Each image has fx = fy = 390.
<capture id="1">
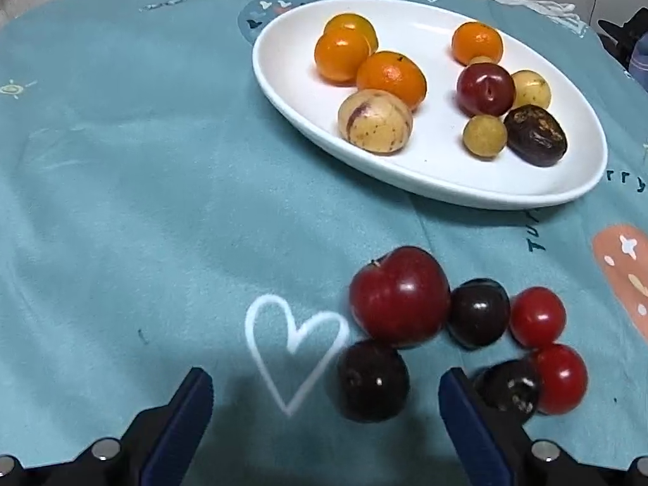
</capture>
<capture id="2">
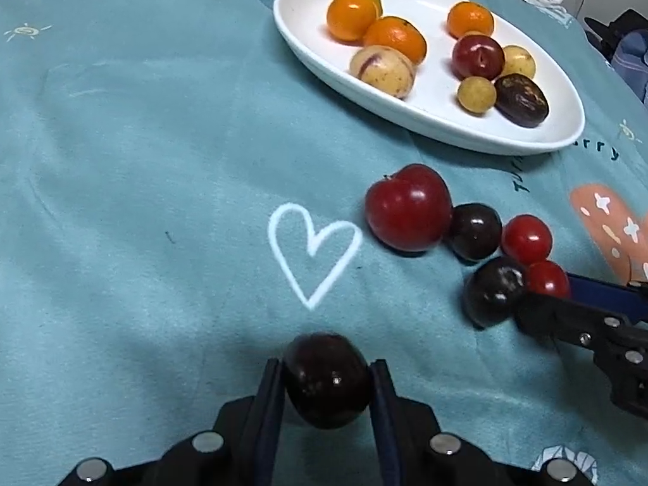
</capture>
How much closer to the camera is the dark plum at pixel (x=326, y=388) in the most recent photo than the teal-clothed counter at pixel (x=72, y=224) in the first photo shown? 6.7 centimetres
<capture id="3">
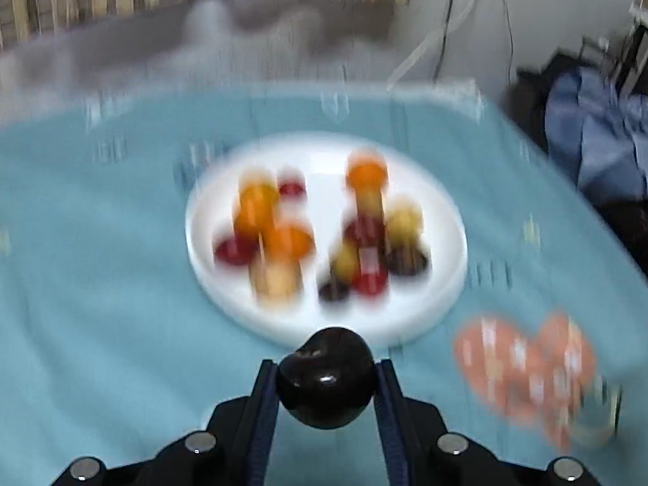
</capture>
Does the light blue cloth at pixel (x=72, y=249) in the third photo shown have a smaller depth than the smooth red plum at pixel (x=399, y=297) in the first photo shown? no
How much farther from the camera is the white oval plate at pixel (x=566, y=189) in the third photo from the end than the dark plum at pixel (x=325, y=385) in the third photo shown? 7.6 centimetres
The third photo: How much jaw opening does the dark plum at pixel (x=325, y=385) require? 3.2 centimetres
